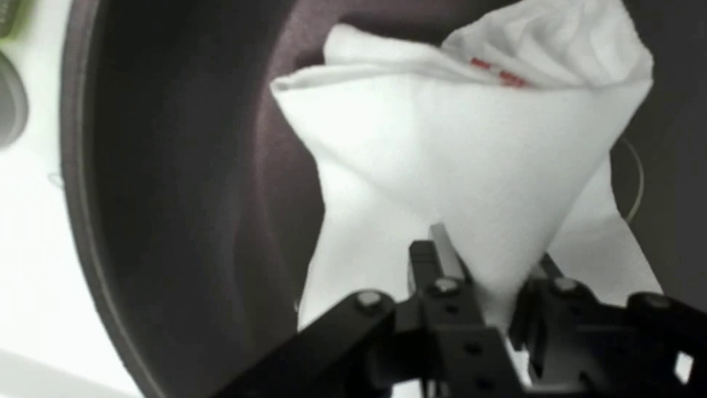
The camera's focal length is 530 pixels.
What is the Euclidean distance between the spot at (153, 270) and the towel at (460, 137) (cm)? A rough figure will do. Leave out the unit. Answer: 11
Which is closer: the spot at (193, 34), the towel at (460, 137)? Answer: towel at (460, 137)
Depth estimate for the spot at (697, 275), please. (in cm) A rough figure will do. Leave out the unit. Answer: 21
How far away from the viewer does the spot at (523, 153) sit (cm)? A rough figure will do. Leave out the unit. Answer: 13
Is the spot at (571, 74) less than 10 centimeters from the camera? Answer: No.
